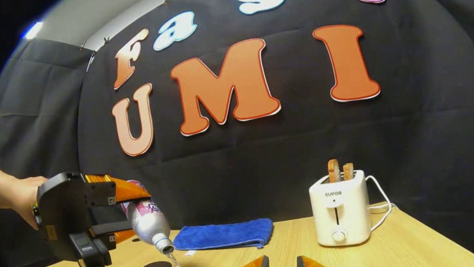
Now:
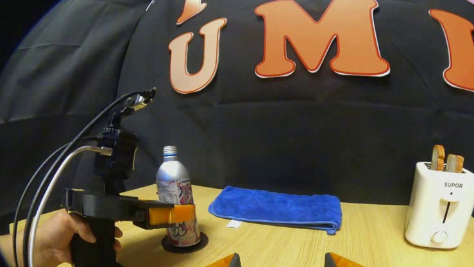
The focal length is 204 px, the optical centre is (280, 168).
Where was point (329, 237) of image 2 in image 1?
[258, 250]
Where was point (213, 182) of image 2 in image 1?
[176, 226]
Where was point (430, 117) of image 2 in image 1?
[326, 136]
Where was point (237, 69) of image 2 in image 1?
[167, 130]
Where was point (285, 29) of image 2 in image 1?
[195, 89]
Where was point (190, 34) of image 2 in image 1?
[126, 101]
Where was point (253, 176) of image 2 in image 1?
[202, 215]
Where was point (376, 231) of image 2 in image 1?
[297, 239]
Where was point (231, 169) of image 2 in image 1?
[185, 213]
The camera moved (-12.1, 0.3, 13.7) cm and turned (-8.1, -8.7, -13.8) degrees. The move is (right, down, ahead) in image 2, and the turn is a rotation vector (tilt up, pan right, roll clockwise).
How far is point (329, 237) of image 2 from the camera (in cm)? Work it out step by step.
Same point in image 1: (258, 250)
Lens distortion: too large to triangulate
Estimated depth ~ 36.8 cm
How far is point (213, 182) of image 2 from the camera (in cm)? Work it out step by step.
Same point in image 1: (176, 226)
Lens distortion: too large to triangulate
Estimated depth ~ 68.0 cm
